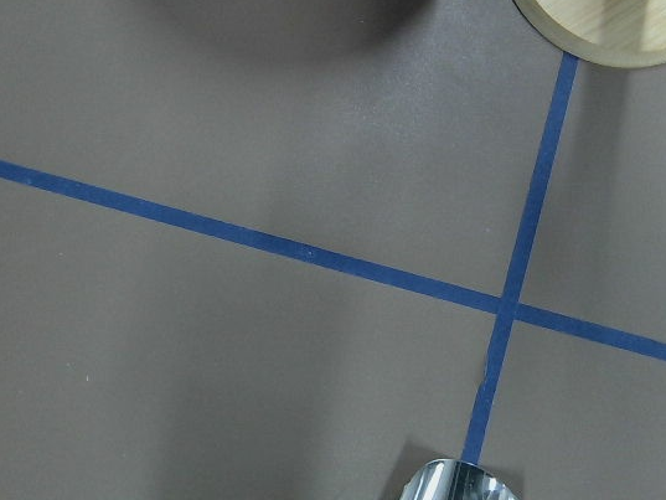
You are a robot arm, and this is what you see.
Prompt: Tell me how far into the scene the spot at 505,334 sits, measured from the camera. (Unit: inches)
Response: Depth: 12.9 inches.

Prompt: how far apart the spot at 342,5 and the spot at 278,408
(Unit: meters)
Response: Best guess: 0.242 meters.

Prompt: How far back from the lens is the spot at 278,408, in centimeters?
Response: Roughly 32.7 centimeters.

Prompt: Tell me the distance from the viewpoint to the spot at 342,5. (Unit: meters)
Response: 0.346 meters, roughly.

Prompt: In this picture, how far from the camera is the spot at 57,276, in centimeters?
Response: Somewhere near 33.6 centimeters.

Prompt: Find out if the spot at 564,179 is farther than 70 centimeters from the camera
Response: Nope.

